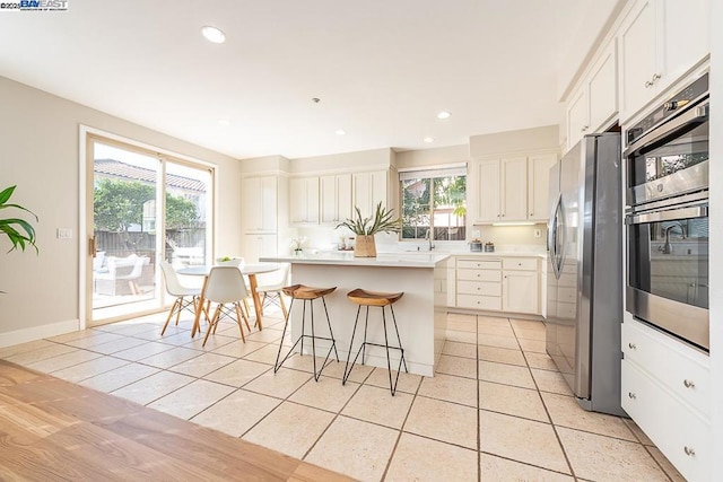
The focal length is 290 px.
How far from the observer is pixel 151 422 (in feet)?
5.76

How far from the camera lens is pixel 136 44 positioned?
234cm

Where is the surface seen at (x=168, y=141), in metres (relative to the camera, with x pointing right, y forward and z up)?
(-2.87, 4.37, 1.48)

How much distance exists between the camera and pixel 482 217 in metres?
4.34

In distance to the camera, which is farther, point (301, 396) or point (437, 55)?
point (437, 55)

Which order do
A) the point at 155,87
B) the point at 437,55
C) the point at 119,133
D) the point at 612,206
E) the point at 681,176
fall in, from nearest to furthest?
the point at 681,176 < the point at 612,206 < the point at 437,55 < the point at 155,87 < the point at 119,133

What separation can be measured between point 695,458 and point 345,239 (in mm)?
4689

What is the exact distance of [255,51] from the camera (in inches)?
95.7

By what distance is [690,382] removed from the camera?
1220 millimetres

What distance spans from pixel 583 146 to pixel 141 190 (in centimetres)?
503

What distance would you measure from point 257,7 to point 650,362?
123 inches

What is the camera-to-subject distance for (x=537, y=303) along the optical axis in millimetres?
3852

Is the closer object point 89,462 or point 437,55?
point 89,462

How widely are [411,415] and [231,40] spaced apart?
3009 mm

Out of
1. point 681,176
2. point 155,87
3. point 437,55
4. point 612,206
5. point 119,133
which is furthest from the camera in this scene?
point 119,133

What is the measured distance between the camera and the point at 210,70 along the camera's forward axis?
2703 millimetres

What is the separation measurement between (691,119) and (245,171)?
5.75 metres

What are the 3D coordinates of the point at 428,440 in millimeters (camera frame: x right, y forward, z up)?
(366, 1601, -1090)

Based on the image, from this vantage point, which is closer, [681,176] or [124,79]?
[681,176]

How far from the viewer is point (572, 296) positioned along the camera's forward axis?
6.54 feet

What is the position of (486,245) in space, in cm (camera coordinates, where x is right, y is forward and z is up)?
(189, 445, -7)

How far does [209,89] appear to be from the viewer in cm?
304

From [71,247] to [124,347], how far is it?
1.43 metres
